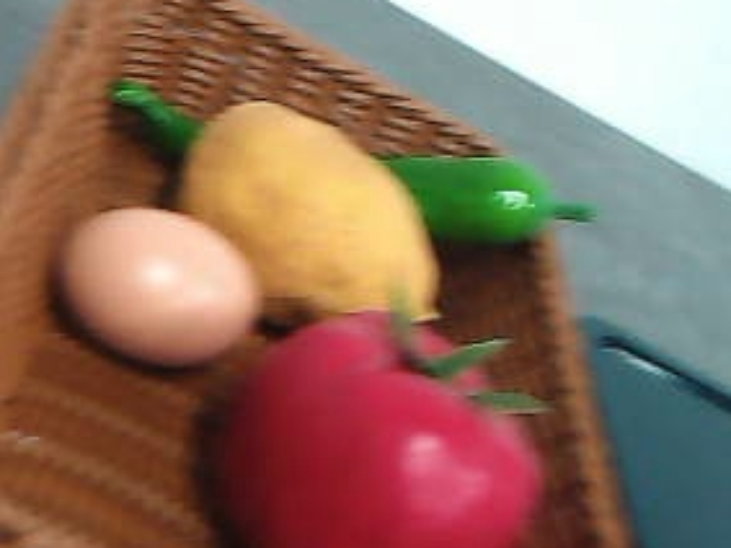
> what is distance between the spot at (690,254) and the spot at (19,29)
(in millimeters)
422
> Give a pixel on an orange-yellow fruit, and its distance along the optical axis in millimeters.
(313,205), 360 mm
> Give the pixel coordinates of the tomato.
(378,476)
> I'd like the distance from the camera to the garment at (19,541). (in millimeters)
garment not found
